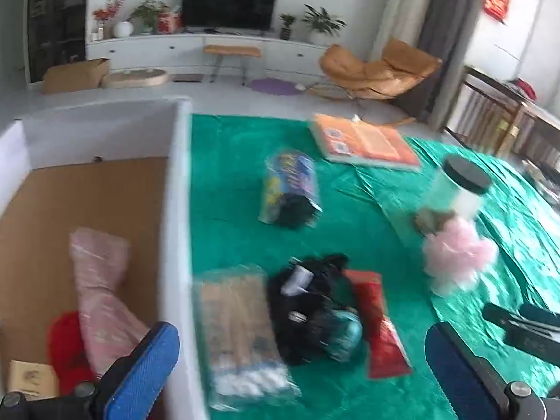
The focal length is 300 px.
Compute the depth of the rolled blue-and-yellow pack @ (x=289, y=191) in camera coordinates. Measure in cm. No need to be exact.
I'd estimate 34cm.
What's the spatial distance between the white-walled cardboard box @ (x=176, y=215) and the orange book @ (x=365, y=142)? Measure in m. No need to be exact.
About 0.44m apart.
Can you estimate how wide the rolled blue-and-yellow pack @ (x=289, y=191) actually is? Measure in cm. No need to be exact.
Best guess: 7cm.
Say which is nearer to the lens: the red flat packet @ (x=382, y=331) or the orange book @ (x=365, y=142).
The red flat packet is in front.
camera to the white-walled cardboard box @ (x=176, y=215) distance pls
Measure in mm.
It's 213mm away.
